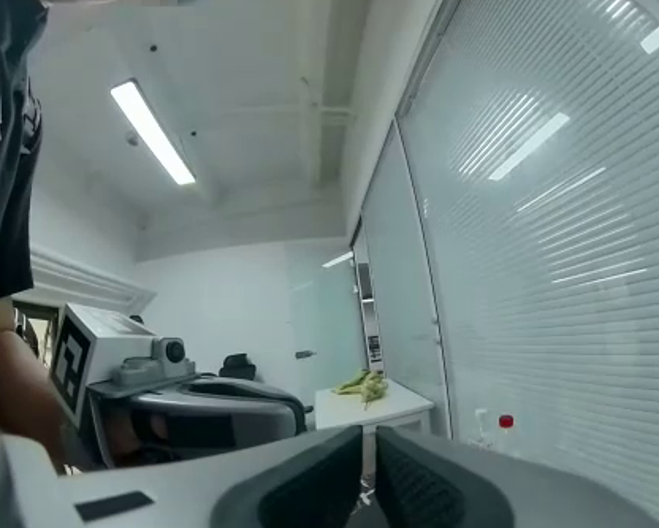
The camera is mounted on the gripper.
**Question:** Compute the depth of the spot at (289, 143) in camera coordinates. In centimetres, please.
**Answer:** 307 centimetres

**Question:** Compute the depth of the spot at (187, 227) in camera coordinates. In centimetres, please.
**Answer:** 344 centimetres

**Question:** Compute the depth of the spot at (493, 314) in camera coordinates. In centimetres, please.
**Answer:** 65 centimetres

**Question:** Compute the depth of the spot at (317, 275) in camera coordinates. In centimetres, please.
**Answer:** 324 centimetres

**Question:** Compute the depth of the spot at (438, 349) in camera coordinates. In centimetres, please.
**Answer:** 99 centimetres

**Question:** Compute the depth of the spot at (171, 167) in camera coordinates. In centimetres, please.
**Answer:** 214 centimetres

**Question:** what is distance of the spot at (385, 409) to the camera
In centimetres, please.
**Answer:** 108 centimetres

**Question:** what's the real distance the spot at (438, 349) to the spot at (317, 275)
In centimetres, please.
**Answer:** 236 centimetres

